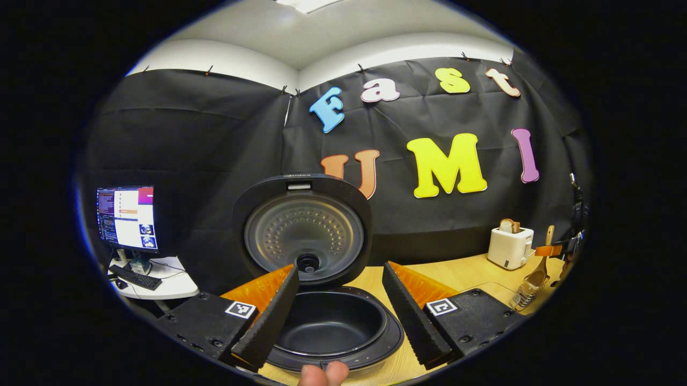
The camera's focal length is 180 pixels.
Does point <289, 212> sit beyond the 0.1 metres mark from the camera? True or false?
true
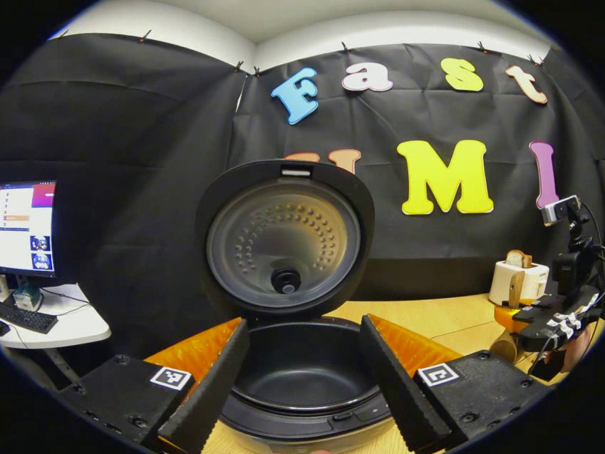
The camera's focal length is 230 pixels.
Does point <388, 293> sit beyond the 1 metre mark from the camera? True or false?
false
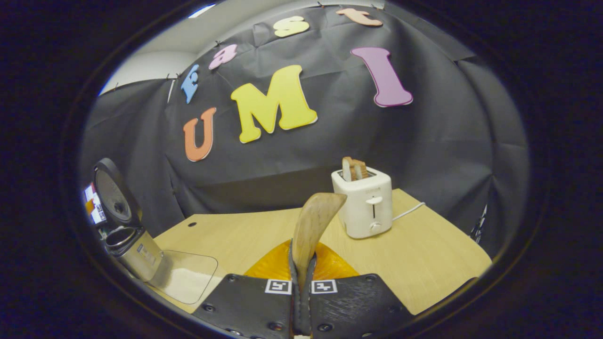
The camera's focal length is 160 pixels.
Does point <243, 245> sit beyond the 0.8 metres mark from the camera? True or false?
false
